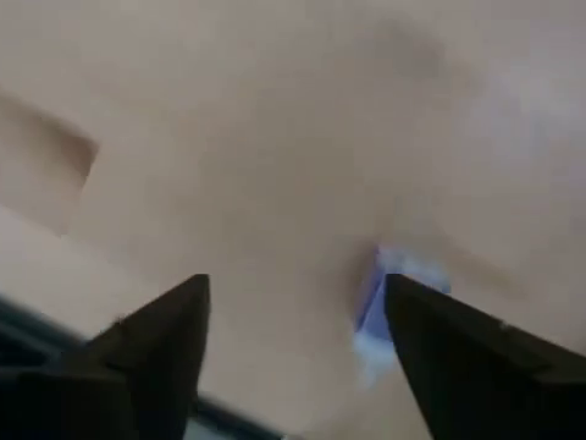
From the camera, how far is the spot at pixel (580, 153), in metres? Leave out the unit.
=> 0.160
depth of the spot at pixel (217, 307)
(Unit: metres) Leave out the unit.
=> 0.176
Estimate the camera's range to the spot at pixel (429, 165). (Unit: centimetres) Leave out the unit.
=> 16.0
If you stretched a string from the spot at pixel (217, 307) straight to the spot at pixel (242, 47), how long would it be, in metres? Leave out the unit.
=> 0.109
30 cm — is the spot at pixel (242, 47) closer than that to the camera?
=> yes
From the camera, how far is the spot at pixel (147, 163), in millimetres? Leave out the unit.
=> 157
